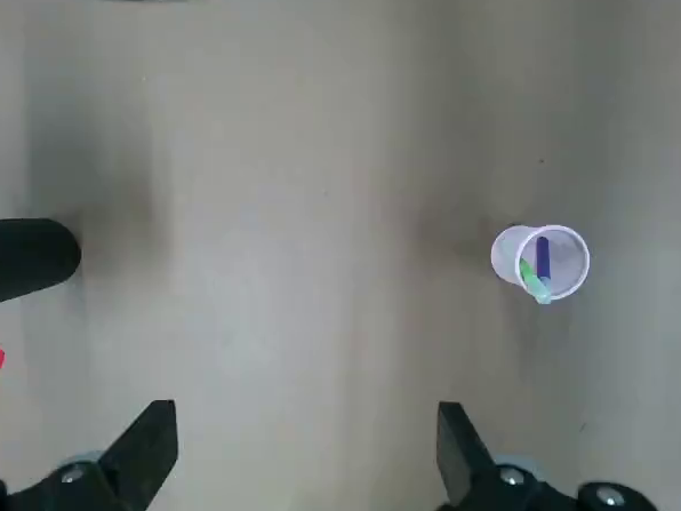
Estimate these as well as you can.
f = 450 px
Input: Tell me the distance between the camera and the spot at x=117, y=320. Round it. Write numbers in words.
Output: sixty-three centimetres
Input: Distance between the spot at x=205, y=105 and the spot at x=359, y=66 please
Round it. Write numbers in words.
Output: twenty-one centimetres
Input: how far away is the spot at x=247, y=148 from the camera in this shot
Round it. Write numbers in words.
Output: sixty centimetres
